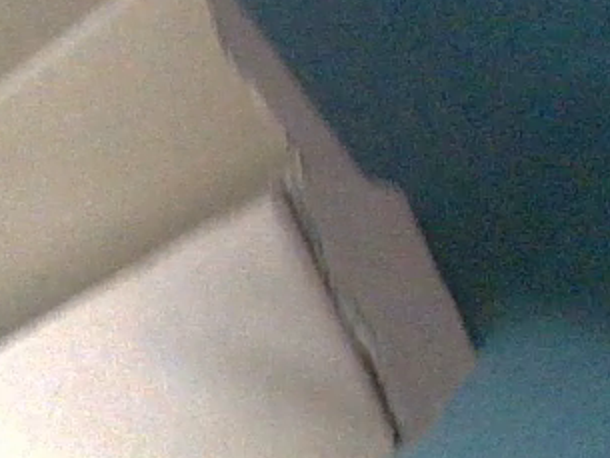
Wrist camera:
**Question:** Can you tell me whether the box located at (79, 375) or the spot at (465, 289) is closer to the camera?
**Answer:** box located at (79, 375)

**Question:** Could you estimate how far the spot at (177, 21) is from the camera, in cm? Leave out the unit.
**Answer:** 19

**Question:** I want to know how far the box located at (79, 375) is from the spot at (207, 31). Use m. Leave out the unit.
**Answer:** 0.09

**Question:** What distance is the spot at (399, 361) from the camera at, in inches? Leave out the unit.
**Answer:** 6

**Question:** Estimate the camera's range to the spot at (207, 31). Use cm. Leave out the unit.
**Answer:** 19

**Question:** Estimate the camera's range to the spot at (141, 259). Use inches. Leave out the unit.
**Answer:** 9

